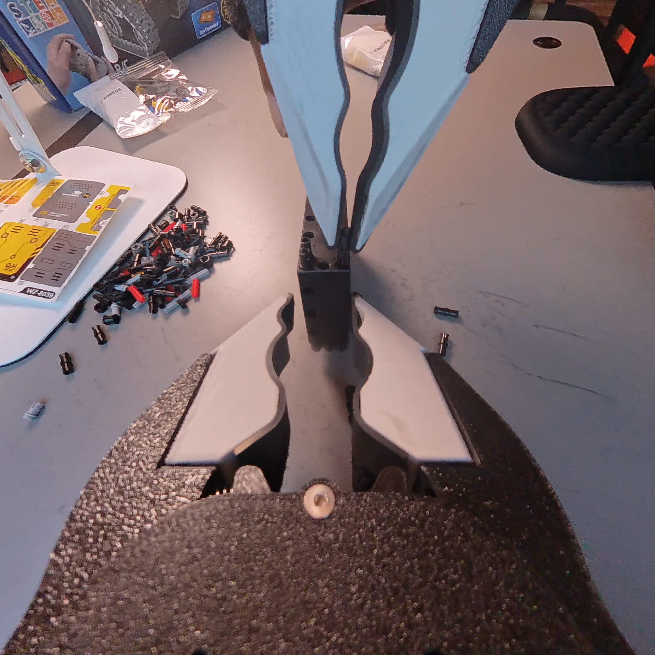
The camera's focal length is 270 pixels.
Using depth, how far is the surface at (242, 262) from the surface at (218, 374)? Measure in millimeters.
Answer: 158
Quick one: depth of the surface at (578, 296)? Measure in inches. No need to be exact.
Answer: 8
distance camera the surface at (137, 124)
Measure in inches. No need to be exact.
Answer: 12
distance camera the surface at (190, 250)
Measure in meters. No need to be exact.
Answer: 0.22
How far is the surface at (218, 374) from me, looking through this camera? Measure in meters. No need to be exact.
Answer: 0.09
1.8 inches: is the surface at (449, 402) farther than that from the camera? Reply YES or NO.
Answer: YES
